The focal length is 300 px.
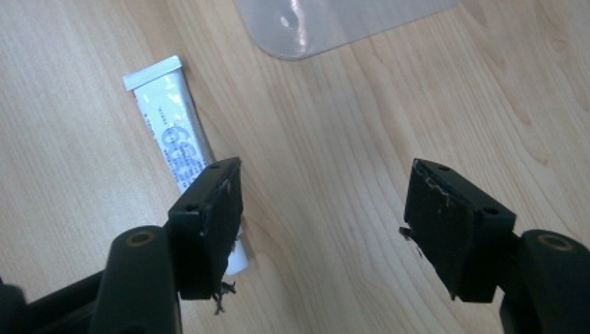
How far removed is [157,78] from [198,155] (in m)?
0.051

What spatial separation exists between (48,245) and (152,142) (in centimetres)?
7.8

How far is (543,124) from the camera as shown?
0.235 metres

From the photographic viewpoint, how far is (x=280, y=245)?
0.188 metres

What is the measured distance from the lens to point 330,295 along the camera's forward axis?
0.629ft

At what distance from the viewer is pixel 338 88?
0.204 metres

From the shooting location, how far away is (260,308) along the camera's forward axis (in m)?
0.183

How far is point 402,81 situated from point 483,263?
0.554ft

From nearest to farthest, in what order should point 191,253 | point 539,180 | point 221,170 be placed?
1. point 191,253
2. point 221,170
3. point 539,180

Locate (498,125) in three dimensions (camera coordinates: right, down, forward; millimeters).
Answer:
(154, -31, 227)

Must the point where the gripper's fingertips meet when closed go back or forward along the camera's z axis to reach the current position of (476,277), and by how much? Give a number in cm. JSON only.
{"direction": "back", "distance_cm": 4.1}

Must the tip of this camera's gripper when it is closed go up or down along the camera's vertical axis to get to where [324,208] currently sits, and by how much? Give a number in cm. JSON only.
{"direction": "down", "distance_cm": 2.0}

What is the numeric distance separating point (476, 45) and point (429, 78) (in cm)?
5.1

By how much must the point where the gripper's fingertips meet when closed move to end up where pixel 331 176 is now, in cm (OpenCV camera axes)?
(1.6, 0.0, 8.6)

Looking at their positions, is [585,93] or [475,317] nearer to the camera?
[475,317]

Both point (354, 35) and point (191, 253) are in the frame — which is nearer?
point (191, 253)

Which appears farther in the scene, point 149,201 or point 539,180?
point 539,180

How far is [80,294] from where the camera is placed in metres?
0.062

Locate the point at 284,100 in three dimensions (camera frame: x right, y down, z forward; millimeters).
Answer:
(-6, -42, 196)

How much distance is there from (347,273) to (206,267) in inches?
5.58

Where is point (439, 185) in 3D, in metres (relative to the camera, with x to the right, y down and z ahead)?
(0.040, 0.005, 0.084)

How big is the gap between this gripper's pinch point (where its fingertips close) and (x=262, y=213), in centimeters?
8.3

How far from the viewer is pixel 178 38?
185 millimetres

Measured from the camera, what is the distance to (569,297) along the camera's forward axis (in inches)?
2.01

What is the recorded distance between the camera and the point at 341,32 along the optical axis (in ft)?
0.676

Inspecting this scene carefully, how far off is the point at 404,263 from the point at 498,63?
170 millimetres

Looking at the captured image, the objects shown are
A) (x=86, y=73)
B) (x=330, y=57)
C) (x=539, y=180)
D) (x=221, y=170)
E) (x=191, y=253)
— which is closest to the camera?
(x=191, y=253)
